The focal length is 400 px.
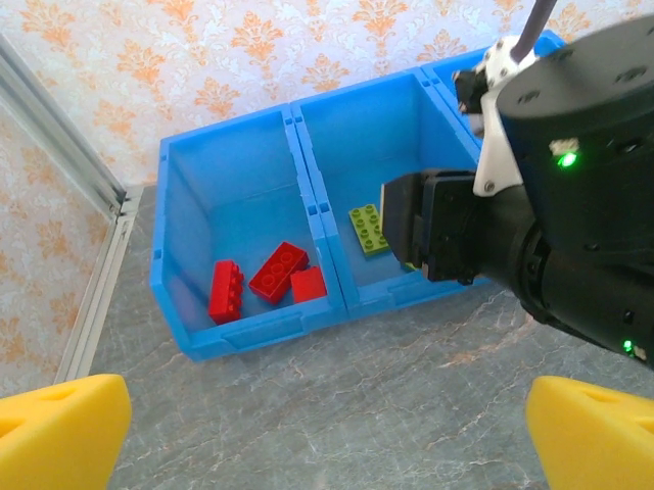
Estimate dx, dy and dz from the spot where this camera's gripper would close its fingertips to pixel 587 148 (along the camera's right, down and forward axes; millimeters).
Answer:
(75, -63, 21)

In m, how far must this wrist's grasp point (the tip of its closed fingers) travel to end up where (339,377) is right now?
0.29

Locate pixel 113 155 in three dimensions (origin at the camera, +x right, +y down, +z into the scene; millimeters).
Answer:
(-301, -131, 578)

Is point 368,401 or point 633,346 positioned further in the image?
point 368,401

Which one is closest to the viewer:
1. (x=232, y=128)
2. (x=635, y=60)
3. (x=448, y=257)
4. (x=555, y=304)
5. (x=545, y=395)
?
(x=545, y=395)

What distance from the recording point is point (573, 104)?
113 mm

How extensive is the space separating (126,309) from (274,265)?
0.19 metres

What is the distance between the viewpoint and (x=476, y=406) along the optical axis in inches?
13.19

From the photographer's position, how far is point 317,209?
0.35 meters

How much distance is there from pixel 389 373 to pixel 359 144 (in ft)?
0.91

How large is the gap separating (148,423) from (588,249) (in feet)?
1.27

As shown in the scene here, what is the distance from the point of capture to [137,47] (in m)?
0.46

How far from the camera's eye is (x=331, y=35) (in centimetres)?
46.3

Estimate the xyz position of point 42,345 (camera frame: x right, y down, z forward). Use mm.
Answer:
(-329, 117, 469)

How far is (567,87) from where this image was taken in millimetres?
121

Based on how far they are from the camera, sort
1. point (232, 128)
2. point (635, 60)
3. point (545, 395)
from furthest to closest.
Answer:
point (232, 128)
point (635, 60)
point (545, 395)

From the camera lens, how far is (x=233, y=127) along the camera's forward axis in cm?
45.0

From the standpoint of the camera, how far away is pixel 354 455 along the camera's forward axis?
0.33 meters

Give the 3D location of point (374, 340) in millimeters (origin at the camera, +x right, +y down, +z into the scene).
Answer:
(50, 91, 386)

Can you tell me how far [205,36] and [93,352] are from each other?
37.6cm

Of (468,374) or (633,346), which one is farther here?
(468,374)

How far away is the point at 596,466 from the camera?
0.237 ft

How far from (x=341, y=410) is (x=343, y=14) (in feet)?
1.36

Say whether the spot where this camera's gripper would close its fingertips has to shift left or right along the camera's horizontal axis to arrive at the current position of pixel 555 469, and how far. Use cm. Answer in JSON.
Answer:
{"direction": "right", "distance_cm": 4.8}

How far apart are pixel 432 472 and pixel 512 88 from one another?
290 millimetres

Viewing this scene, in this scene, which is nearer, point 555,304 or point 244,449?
point 555,304

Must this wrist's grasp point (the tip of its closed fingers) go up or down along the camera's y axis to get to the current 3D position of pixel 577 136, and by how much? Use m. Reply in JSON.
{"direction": "up", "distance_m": 0.066}
